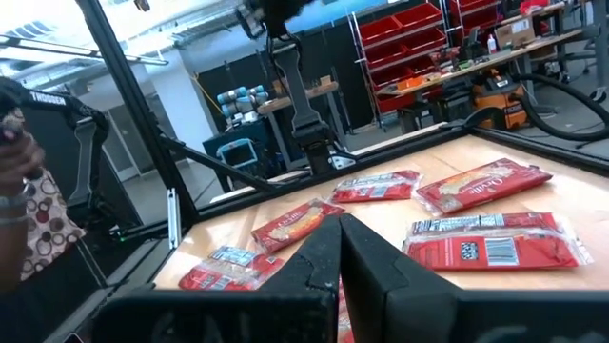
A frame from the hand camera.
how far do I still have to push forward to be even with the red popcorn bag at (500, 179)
33.0 centimeters
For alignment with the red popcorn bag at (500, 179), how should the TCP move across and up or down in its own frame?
right: 27.8 centimeters / down: 11.3 centimeters
